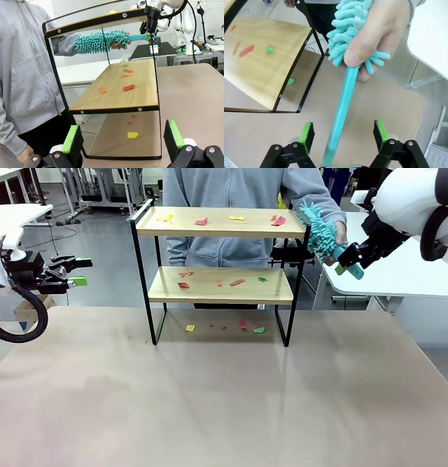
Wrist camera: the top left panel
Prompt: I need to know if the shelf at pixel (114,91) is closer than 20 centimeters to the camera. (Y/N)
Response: N

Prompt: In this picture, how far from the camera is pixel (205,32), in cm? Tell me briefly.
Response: Around 288.6 centimeters.

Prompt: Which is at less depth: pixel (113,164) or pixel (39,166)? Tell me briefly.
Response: Pixel (39,166).

